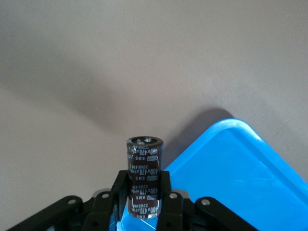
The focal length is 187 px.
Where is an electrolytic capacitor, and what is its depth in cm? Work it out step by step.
Location: (143, 176)
Endpoints: (144, 136), (144, 219)
Apparent size = 219 - 136 = 83 px
Physical size: about 6.5 cm
Distance = focal length * physical size / apparent size = 187 * 6.5 / 83 = 14.6 cm
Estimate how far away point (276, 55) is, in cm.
24.6
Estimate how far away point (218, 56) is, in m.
0.244
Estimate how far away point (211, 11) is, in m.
0.227
